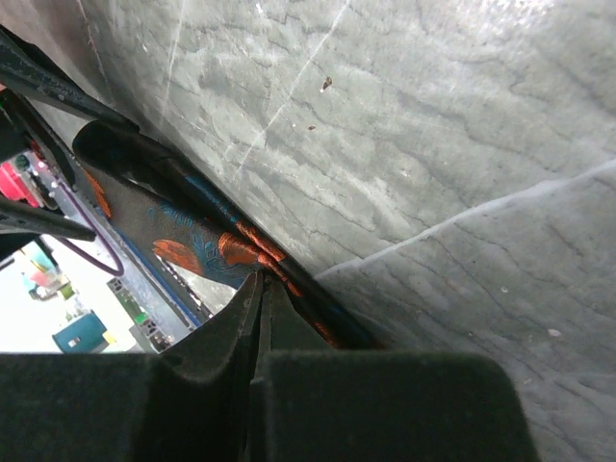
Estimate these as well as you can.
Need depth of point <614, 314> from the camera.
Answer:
0.064 metres
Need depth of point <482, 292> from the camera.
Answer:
0.081 metres
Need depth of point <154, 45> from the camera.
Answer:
0.121 metres
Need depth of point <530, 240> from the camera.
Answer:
0.067 metres
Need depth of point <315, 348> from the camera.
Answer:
0.081 metres
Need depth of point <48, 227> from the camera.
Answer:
0.156 metres
